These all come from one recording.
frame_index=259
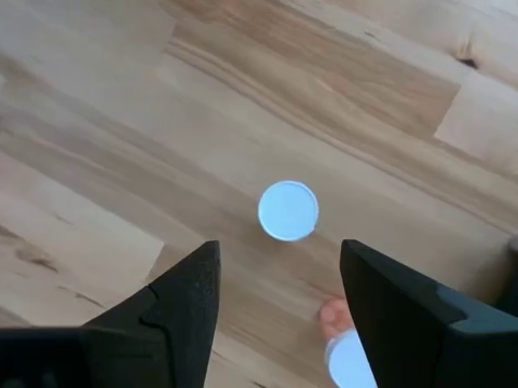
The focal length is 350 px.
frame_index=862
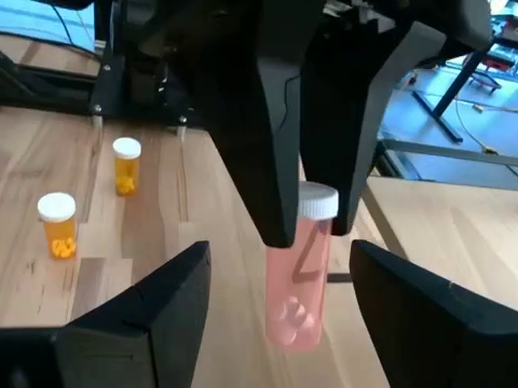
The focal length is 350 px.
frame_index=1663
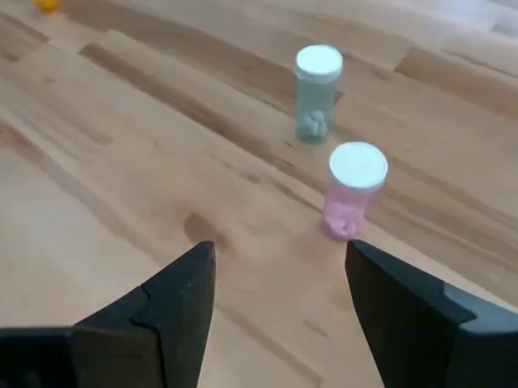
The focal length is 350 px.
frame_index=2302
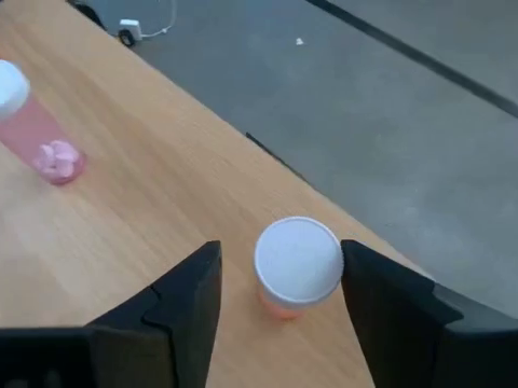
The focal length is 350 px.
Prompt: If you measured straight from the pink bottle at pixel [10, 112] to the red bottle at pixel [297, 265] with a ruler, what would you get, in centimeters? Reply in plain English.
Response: About 11.9 cm.

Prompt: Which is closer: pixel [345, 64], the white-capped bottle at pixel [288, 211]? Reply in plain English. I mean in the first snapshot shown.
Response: The white-capped bottle at pixel [288, 211], it seems.

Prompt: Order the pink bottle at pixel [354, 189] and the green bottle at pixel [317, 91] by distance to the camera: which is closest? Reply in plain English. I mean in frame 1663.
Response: The pink bottle is in front.

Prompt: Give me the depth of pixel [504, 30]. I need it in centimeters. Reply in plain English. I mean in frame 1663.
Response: Roughly 30.4 cm.

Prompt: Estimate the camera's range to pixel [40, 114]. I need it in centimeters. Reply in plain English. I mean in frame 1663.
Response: The camera is 27.8 cm from pixel [40, 114].

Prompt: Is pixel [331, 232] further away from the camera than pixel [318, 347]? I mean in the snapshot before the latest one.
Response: yes

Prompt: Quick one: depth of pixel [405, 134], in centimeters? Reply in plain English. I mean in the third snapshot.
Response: 24.7 cm.

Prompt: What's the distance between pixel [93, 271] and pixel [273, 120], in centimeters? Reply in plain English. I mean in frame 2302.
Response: Approximately 129.7 cm.

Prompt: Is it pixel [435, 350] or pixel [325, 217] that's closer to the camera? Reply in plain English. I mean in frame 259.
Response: Pixel [435, 350] is the nearer one.

